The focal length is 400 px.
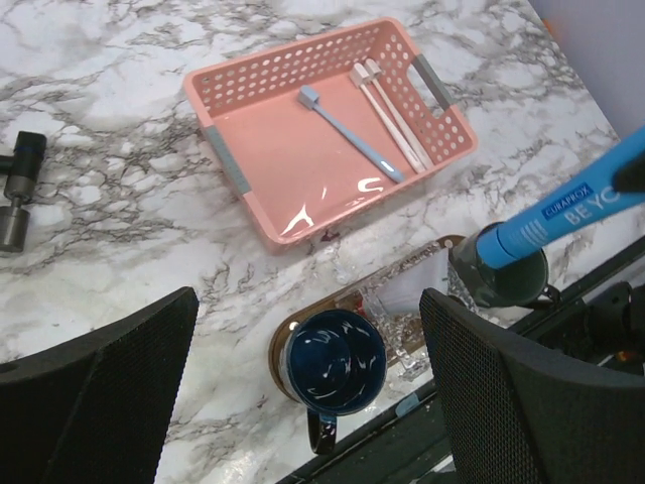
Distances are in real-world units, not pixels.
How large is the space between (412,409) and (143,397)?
413 millimetres

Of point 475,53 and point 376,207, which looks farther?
point 475,53

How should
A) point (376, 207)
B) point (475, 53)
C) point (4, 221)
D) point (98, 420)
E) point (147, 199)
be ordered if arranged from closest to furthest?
point (98, 420) → point (4, 221) → point (147, 199) → point (376, 207) → point (475, 53)

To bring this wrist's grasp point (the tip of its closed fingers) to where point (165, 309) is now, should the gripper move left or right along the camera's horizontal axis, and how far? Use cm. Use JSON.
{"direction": "left", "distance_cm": 4.3}

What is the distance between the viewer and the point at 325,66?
521 millimetres

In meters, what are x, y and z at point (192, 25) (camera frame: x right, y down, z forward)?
(-0.177, -0.295, 0.522)

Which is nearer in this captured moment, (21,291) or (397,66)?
(21,291)

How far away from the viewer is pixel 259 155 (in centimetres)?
49.1

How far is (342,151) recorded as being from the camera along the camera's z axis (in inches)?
20.65

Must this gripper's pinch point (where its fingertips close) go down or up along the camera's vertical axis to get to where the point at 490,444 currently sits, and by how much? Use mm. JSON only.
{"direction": "down", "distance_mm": 26}

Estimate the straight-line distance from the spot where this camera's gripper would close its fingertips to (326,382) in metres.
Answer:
0.281

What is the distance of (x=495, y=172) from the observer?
23.26 inches

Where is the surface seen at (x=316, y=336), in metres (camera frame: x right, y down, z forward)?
(-0.009, 0.092, 0.408)

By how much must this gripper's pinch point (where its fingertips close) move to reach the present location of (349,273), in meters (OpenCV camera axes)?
(0.035, 0.014, 0.332)

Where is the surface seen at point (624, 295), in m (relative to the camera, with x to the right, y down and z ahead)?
(0.388, 0.064, 0.507)

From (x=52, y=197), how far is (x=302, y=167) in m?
0.279

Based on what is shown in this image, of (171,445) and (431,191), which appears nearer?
(171,445)

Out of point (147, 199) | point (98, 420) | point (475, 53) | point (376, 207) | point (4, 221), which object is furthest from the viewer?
point (475, 53)

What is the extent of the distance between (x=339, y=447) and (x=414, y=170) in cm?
36.0

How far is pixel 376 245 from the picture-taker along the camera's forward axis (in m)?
0.502

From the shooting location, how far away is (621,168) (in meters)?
0.221

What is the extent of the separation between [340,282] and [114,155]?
0.298 meters

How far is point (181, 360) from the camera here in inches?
5.32

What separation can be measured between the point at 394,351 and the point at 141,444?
0.918ft

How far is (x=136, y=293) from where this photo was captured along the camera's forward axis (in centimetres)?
41.1

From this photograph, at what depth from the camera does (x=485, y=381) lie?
0.091 metres

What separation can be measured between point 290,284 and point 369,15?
449 millimetres
